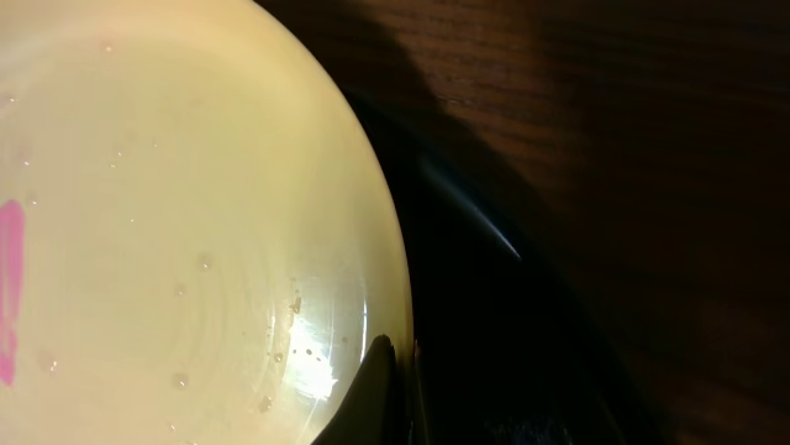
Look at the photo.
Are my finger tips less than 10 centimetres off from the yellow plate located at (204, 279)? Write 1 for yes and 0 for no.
1

